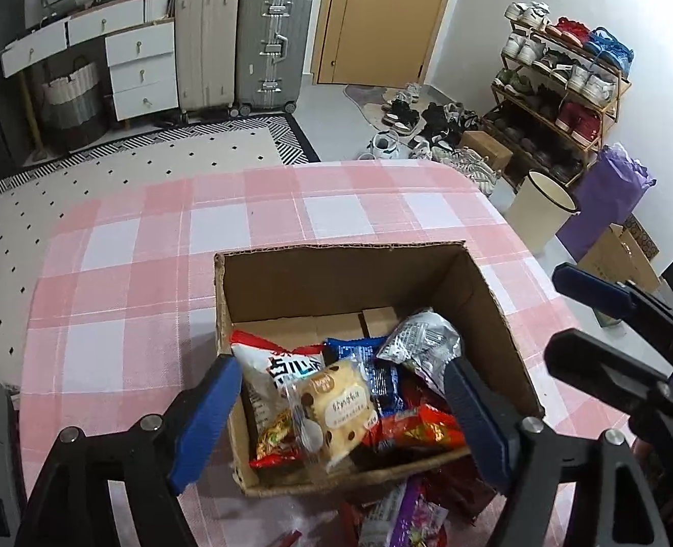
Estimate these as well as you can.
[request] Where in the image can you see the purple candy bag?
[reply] [410, 543]
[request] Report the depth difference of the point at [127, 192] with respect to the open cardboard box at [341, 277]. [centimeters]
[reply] 15.6 cm
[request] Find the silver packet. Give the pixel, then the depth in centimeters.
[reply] [420, 341], 29.3 cm
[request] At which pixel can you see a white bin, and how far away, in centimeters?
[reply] [543, 210], 130.7 cm
